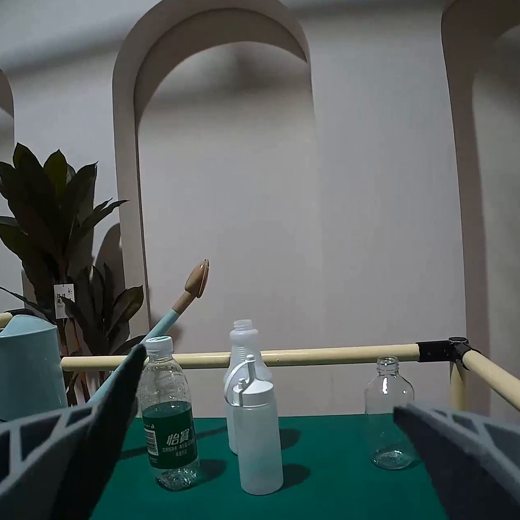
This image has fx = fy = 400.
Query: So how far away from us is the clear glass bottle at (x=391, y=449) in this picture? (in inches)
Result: ~19.2 inches
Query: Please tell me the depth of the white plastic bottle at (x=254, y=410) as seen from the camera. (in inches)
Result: ~17.4 inches
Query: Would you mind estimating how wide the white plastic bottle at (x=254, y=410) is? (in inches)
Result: ~1.9 inches
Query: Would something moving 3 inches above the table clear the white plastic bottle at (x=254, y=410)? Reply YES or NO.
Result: NO
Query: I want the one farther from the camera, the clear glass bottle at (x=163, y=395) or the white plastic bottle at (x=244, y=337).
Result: the white plastic bottle
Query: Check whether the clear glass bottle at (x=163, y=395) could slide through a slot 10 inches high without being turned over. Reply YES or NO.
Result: YES
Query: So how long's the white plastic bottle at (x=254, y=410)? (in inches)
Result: ~6.4 inches
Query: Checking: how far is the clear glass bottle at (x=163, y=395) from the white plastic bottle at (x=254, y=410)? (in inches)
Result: ~4.4 inches
